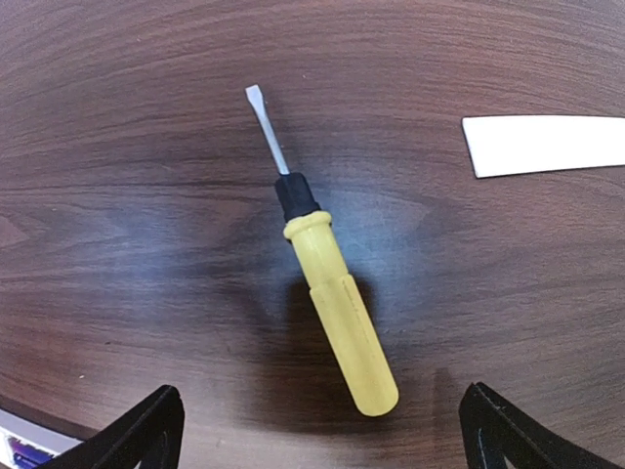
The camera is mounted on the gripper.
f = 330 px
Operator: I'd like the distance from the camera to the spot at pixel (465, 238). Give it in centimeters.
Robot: ~13.2 centimeters
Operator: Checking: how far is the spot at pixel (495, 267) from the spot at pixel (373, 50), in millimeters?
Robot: ~119 millimeters
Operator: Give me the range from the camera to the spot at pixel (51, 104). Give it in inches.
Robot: ~6.4 inches
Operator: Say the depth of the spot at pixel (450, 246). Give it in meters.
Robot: ~0.132 meters
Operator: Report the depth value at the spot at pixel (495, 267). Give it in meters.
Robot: ~0.129 meters
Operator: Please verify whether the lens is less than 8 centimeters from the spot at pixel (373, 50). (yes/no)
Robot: No
